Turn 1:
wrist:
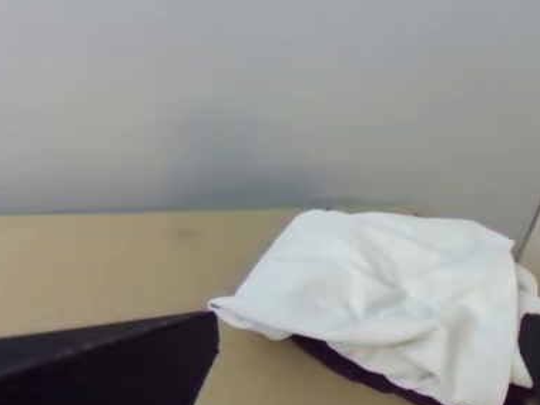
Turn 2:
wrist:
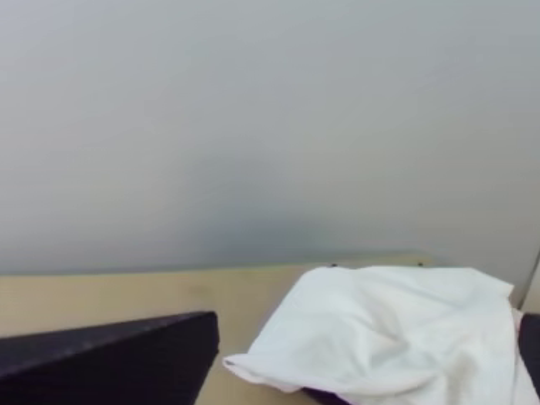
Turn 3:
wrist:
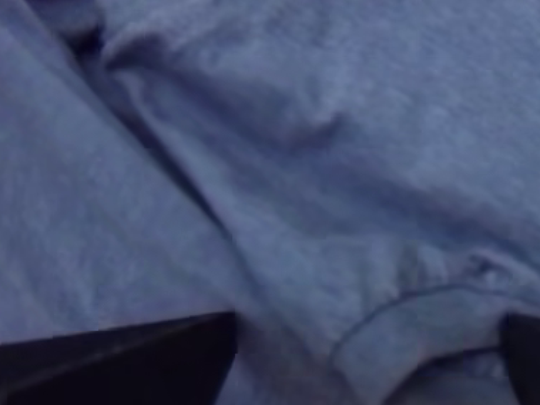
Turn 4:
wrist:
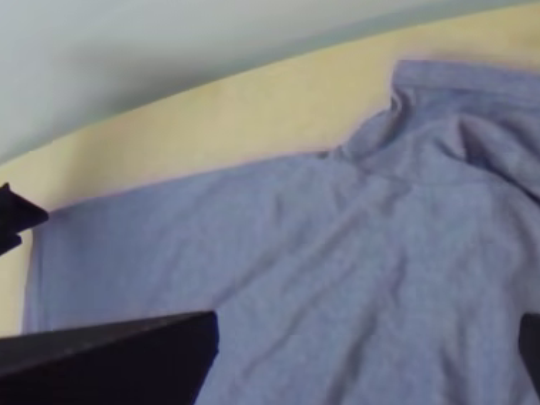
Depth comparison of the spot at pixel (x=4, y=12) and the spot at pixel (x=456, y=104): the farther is the spot at pixel (x=4, y=12).
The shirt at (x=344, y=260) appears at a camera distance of 34 cm.
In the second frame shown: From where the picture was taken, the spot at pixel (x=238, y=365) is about 41 cm away.
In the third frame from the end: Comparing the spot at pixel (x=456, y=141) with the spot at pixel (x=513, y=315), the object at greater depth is the spot at pixel (x=456, y=141).
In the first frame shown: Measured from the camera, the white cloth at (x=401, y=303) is 39 cm away.
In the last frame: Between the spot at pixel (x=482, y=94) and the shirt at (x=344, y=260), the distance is 16 cm.
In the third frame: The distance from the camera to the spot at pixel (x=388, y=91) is 12 cm.
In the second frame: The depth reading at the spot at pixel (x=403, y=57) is 58 cm.
